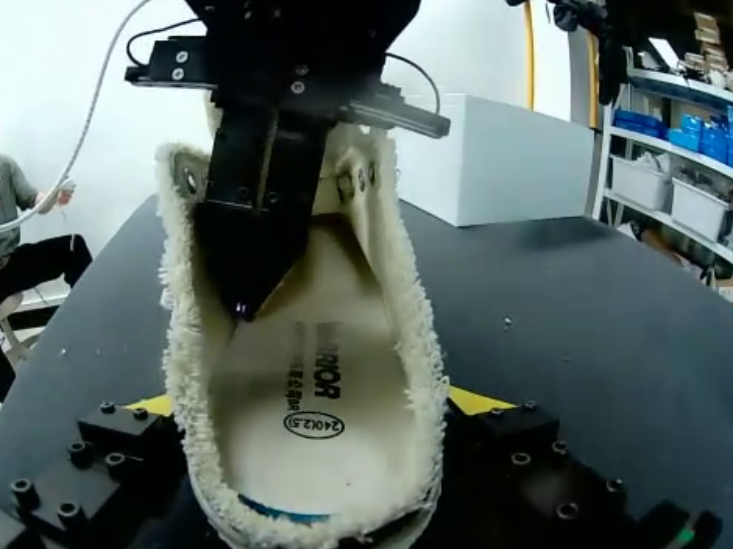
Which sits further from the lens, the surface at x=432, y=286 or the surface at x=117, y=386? The surface at x=432, y=286.
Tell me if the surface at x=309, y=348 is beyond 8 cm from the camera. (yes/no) Yes.
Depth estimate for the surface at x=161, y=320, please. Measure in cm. Approximately 17.1 cm.
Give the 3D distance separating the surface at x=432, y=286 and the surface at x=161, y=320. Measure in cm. Approximately 18.1 cm.
